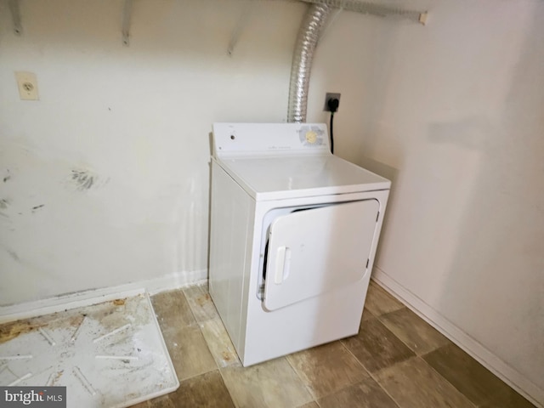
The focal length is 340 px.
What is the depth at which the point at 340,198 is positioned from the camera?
4.65 ft

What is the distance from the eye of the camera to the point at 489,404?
1.48 meters

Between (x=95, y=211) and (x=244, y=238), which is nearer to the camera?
(x=244, y=238)

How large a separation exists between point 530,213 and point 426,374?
851mm

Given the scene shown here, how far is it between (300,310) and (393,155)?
1.09m

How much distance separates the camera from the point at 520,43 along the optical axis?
1.39 metres

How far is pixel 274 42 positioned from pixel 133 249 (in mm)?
1305

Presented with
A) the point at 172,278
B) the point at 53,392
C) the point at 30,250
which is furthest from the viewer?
the point at 172,278

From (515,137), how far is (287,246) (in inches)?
42.2

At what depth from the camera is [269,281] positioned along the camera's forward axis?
1354 millimetres

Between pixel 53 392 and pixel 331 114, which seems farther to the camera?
pixel 331 114

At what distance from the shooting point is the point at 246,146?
67.3 inches

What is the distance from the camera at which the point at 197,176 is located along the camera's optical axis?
1.83 meters

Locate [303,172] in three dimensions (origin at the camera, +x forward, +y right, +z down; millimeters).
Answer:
(1555, 141, -145)

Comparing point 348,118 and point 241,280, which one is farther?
point 348,118

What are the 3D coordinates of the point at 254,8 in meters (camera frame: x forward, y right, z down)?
(1.63, -0.08, -0.93)

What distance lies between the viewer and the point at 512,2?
141 centimetres

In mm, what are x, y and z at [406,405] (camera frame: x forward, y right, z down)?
(1438, 565, 847)

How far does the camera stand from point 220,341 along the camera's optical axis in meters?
1.67

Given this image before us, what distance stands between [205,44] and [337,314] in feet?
4.70

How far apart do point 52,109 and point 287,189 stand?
1.05 meters

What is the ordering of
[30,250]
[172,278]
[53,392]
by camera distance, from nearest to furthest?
[53,392], [30,250], [172,278]

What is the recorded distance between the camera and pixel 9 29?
50.6 inches
